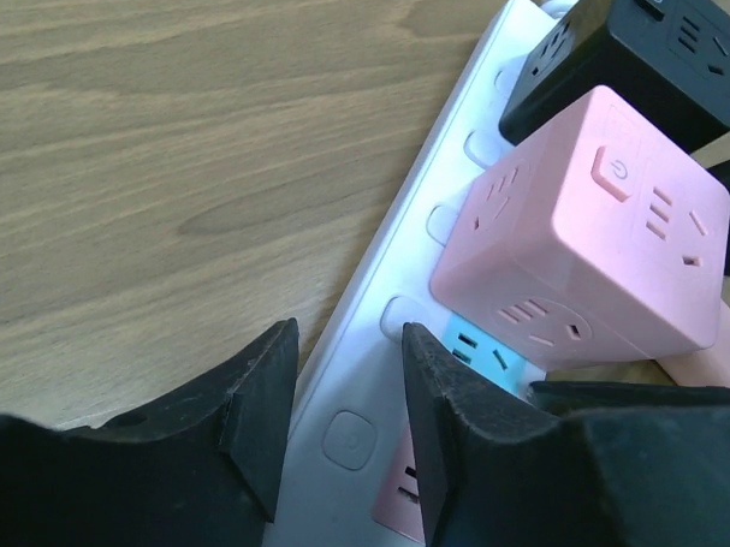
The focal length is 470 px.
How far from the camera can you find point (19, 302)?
145 millimetres

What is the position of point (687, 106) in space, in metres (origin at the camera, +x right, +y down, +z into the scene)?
(0.105, -0.054, 0.152)

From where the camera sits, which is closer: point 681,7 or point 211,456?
point 211,456

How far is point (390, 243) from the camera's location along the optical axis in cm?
16.7

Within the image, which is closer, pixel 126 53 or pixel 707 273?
pixel 707 273

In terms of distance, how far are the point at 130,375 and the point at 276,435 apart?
0.221 ft

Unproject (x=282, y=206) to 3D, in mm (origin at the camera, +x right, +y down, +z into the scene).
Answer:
(-33, -27, 186)

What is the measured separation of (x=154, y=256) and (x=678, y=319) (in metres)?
0.16

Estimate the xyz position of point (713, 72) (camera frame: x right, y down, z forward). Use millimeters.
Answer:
(121, -69, 161)

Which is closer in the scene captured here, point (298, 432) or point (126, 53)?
point (298, 432)

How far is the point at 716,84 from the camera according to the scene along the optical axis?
15.7cm

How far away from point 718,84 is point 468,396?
5.94 inches

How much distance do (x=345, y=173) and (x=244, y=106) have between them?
0.05 metres

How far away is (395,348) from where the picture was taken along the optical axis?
15.4 centimetres

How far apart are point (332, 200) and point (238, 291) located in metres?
0.06

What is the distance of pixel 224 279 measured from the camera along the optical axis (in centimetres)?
17.0

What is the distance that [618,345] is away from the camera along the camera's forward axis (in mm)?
136

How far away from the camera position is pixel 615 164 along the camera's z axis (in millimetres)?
126

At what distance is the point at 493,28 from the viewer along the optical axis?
219 millimetres

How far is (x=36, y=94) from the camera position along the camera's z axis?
0.17 meters

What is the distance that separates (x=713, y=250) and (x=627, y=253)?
0.03 metres

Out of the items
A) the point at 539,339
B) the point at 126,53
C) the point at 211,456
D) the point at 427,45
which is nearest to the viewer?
the point at 211,456

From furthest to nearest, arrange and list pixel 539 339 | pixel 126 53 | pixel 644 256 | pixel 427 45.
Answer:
pixel 427 45
pixel 126 53
pixel 539 339
pixel 644 256
